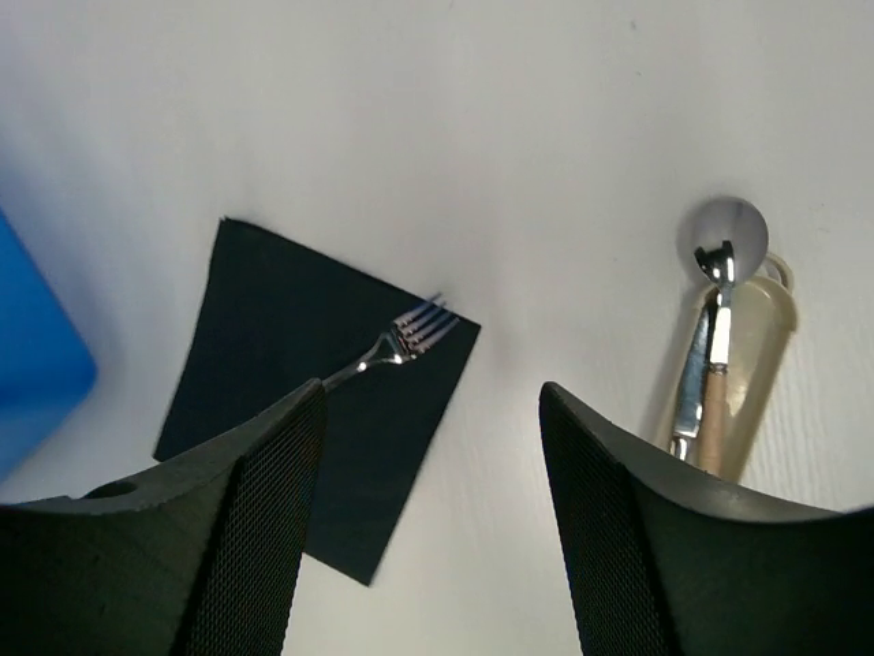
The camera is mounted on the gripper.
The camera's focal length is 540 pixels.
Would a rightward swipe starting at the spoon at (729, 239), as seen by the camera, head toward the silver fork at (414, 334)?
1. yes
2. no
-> 2.
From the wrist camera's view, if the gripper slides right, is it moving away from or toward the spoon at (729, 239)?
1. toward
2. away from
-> 1.
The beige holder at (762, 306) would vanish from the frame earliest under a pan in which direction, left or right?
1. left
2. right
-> 1.
